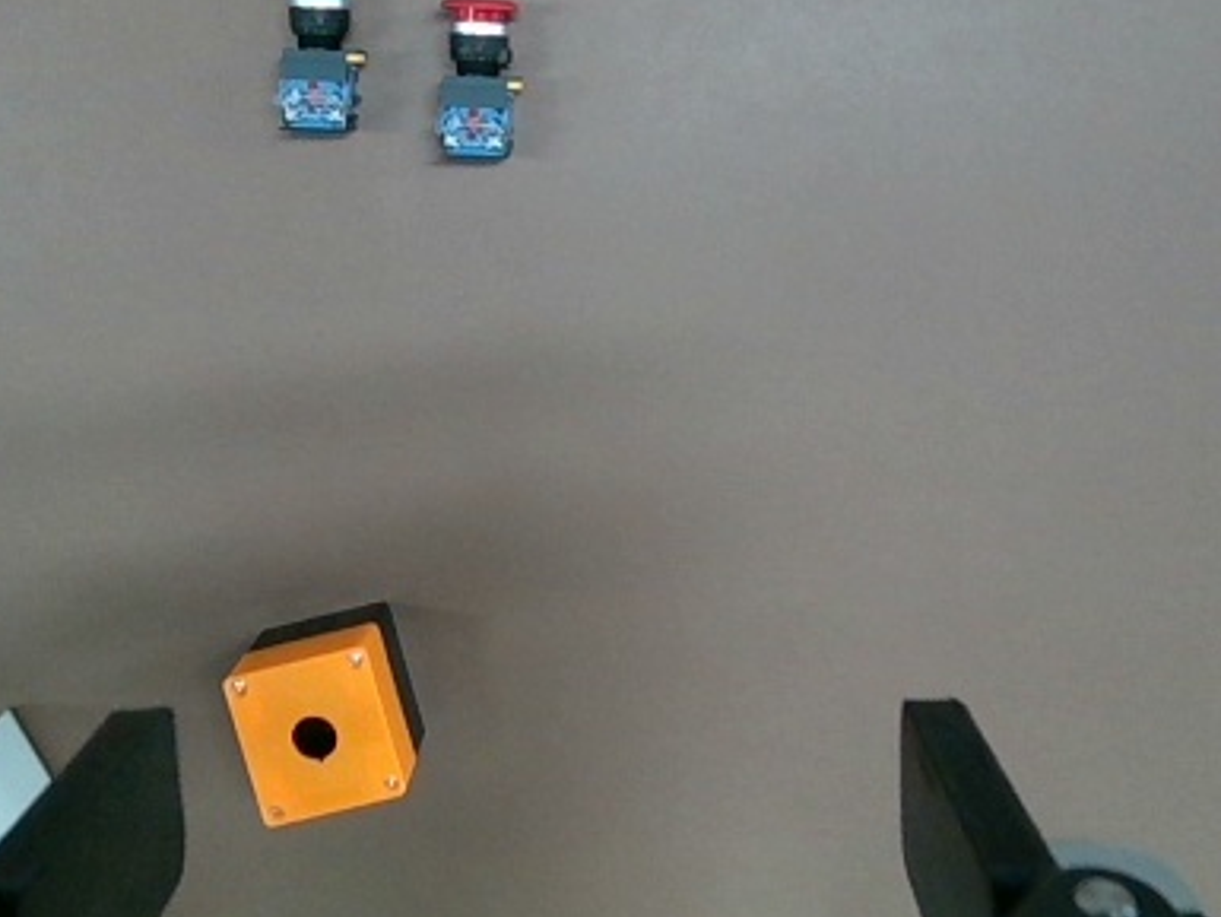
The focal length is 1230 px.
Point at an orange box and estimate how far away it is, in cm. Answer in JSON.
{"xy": [321, 702], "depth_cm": 59.3}
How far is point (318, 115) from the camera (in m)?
0.600
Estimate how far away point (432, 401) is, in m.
0.643
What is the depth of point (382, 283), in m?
0.636
